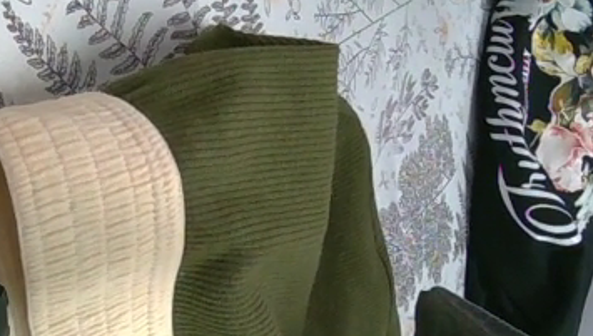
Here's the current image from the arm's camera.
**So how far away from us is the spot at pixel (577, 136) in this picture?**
about 0.550 m

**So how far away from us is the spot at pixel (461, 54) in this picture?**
about 0.495 m

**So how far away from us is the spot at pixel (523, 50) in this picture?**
about 0.532 m

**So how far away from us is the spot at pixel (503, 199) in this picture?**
about 0.504 m

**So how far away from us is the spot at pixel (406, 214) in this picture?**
about 0.407 m

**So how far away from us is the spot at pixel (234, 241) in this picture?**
about 0.187 m

